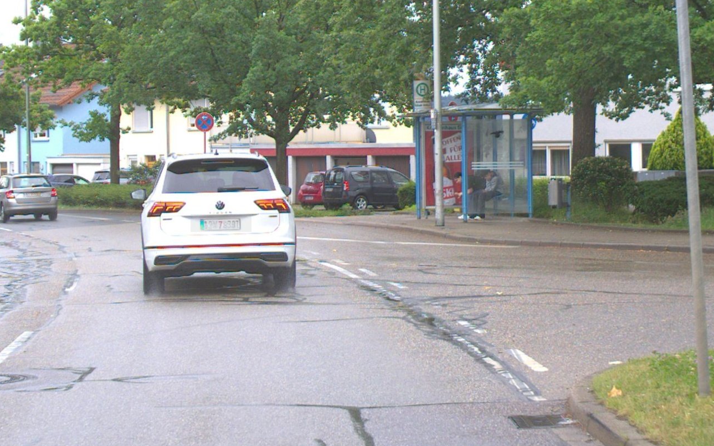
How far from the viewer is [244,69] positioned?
196 ft

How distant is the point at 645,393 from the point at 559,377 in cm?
221

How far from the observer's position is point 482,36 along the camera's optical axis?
44.8 metres

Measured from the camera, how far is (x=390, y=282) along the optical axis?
2345 cm

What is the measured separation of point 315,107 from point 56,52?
9.78 meters

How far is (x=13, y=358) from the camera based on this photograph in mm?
15230

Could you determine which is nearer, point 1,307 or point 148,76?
point 1,307

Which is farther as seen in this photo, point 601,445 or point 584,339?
point 584,339

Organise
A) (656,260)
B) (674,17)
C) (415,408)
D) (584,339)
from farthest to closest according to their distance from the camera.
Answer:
(674,17) → (656,260) → (584,339) → (415,408)

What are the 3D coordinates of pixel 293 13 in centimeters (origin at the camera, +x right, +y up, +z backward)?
(-182, 597, -5419)

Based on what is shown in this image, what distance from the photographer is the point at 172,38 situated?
186 ft

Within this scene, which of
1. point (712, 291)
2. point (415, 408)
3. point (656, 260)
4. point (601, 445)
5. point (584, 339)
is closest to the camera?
point (601, 445)

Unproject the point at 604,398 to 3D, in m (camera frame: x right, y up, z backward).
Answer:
(1.44, -1.01, -11.10)

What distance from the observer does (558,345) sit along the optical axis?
49.8ft

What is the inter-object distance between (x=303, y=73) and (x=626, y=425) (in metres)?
45.0

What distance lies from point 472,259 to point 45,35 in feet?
144

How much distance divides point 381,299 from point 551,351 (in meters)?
6.03

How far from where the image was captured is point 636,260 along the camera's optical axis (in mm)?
27323

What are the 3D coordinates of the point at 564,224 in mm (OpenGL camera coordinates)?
(4111, -35, -37729)

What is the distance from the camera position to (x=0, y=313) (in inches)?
788

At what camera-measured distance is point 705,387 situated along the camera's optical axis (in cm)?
1069

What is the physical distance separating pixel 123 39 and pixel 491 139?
791 inches

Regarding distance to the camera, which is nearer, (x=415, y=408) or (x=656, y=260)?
(x=415, y=408)
